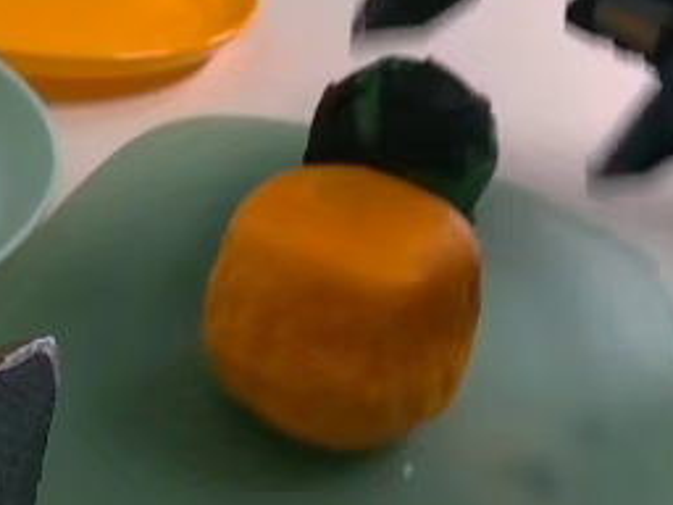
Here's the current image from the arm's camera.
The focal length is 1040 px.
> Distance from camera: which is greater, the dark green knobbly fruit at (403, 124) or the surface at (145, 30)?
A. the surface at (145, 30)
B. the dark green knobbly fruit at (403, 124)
A
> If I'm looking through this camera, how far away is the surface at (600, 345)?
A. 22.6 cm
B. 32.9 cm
B
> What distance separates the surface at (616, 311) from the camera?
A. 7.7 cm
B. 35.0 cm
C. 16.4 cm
B
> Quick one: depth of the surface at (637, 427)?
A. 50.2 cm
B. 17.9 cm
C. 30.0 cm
C
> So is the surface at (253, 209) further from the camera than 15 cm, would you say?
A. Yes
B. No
A
